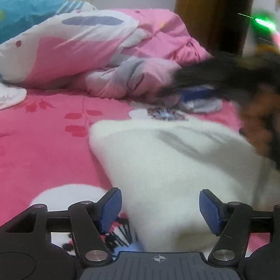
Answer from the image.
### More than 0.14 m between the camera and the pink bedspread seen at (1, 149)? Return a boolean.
True

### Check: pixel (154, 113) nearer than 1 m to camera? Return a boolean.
True

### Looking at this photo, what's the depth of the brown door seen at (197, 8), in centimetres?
222.2 cm, roughly.

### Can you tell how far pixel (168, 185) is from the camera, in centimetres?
Somewhere near 19.8 cm.

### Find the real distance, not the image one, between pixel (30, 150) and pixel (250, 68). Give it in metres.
roughly 0.318 m

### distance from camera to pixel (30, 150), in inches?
Roughly 12.1 in from the viewpoint.

